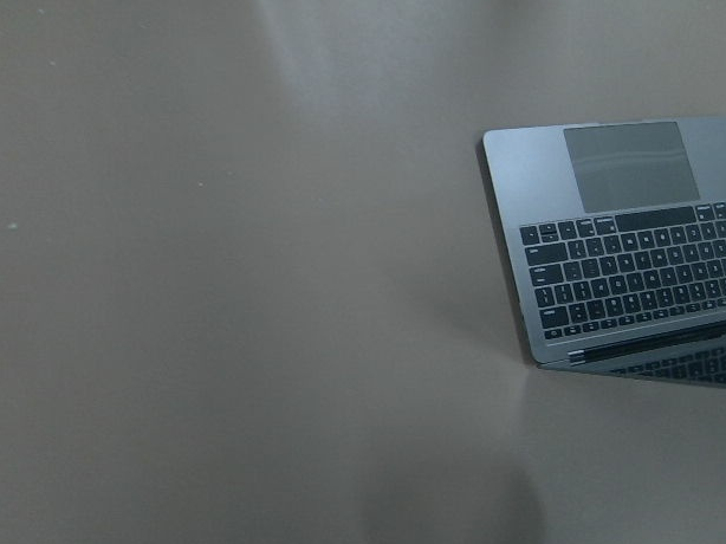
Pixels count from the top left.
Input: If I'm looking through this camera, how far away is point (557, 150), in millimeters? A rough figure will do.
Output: 515 millimetres
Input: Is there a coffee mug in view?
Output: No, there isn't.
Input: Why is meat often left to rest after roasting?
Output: Resting lets the juices settle back into the meat, so fewer run out when it is cut.
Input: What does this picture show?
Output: An open laptop sits at the right side of a plain, greyish-brown surface that is otherwise mostly bare.
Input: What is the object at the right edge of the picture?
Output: It is an open laptop, partly cut off by the edge of the picture.
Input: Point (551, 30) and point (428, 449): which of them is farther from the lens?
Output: point (551, 30)
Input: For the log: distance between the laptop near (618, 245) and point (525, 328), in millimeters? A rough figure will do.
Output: 125 millimetres
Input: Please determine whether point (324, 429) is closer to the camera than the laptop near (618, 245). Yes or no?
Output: yes
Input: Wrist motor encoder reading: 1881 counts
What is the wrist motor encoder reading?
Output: The wrist motor encoder reads 1881 counts.
